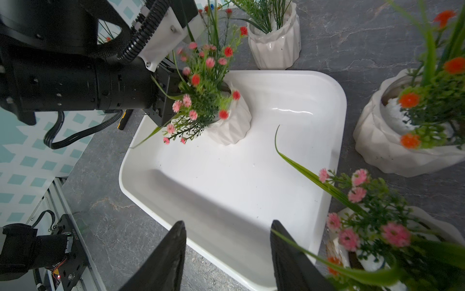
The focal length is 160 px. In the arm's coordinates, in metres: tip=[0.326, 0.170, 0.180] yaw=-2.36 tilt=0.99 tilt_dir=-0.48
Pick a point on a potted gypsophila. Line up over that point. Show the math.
Potted gypsophila: at (409, 249)
Where the gripper would land: (278, 230)
Offset right in the picture ≈ 0.084 m
Offset up in the picture ≈ -0.005 m
Picture right, in the arm's axes = (cos(yaw), sin(yaw)) = (cos(-2.36), sin(-2.36)) = (-0.710, -0.704)
Picture up, in the arm's axes = (-sin(yaw), cos(yaw)) = (0.704, -0.710)
Move = offset right * picture right + offset up * picture up = 0.084 * (-0.710, -0.704) + (-0.005) * (0.704, -0.710) = (-0.063, -0.056) m
Goal = tip + move = (0.326, 0.170) + (-0.063, -0.056) = (0.263, 0.114) m
Distance to move = sqrt((-0.063)^2 + (-0.056)^2) = 0.084 m
Lined up to begin with (within 0.02 m)? 0.084 >= 0.02, so no
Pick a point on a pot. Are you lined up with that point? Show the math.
Pot: at (275, 47)
Where the gripper would land: (278, 230)
Offset right in the picture ≈ 0.037 m
Offset up in the picture ≈ 0.258 m
Picture right, in the arm's axes = (cos(yaw), sin(yaw)) = (cos(-2.36), sin(-2.36)) = (-0.710, -0.704)
Picture up, in the arm's axes = (-sin(yaw), cos(yaw)) = (0.704, -0.710)
Move = offset right * picture right + offset up * picture up = 0.037 * (-0.710, -0.704) + 0.258 * (0.704, -0.710) = (0.155, -0.209) m
Goal = tip + move = (0.326, 0.170) + (0.155, -0.209) = (0.481, -0.039) m
Distance to move = sqrt(0.155^2 + (-0.209)^2) = 0.260 m
Lined up (within 0.02 m)? 0.260 >= 0.02, so no
